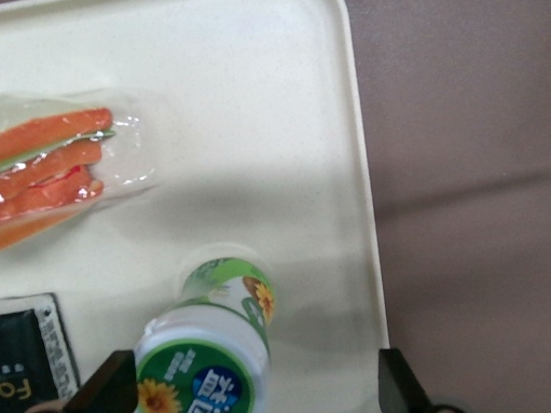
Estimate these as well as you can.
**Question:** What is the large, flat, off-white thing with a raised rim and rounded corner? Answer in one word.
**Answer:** Tray

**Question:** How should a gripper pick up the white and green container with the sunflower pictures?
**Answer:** Close the jaws around its sides and grip it firmly enough that its rounded body doesn't slip or roll.

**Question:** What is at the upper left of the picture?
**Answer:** Orange-red sticks in clear plastic

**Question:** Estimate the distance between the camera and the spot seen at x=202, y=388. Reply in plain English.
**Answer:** Roughly 15 cm.

